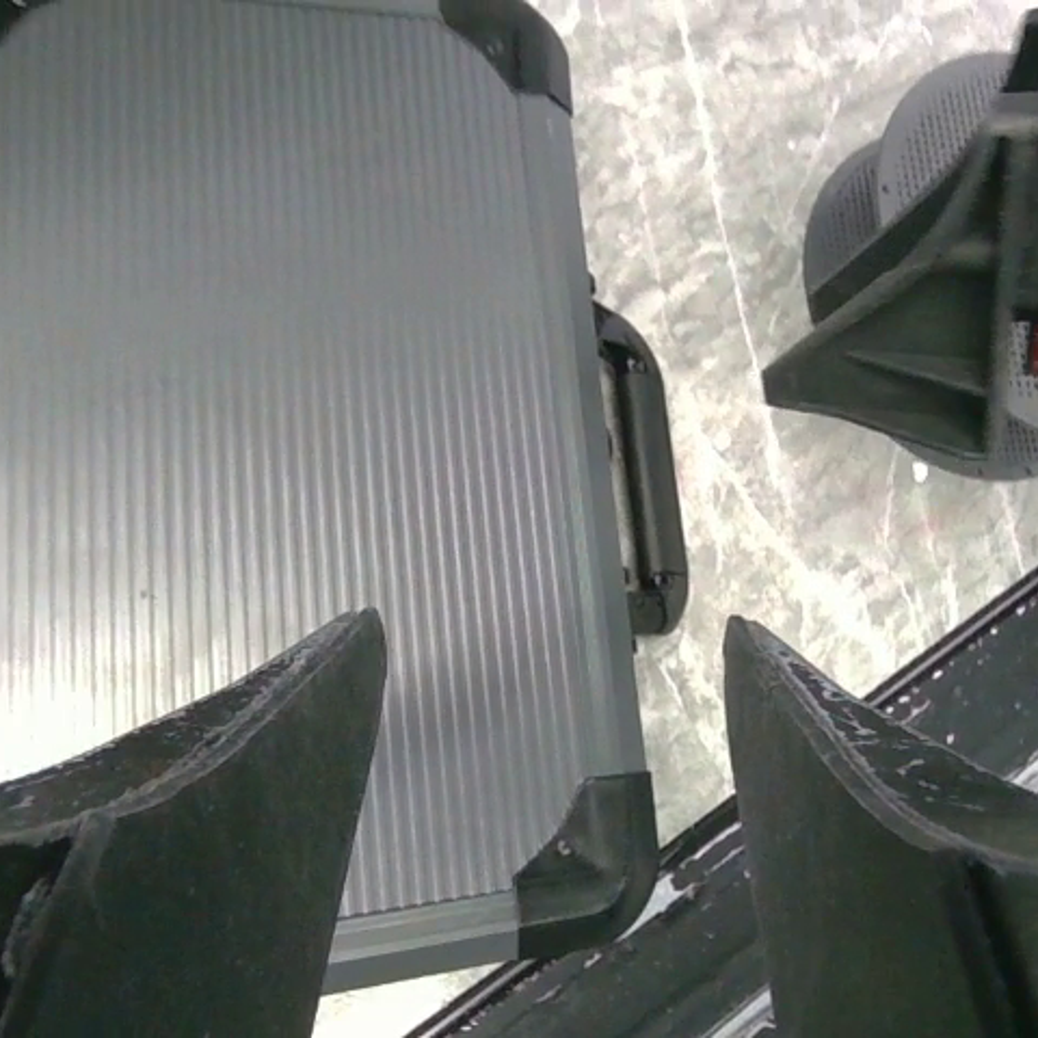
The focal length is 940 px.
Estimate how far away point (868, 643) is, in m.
0.434
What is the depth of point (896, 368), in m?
0.286
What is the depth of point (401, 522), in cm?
28.1
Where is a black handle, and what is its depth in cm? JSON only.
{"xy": [658, 595], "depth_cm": 38.9}
